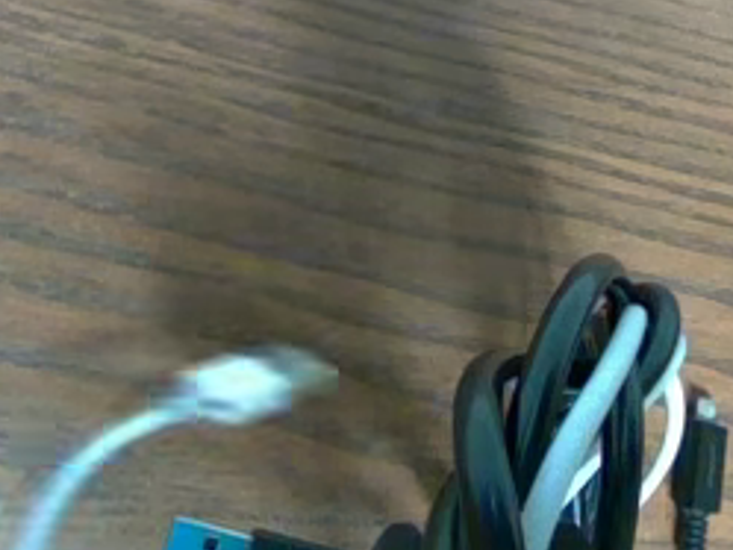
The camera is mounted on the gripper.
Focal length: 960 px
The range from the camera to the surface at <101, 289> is 21 centimetres.
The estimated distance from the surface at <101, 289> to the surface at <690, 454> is 14 centimetres.
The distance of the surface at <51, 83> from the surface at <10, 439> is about 7 centimetres.
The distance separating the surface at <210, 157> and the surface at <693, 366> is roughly 13 centimetres.
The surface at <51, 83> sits 21 centimetres from the camera.
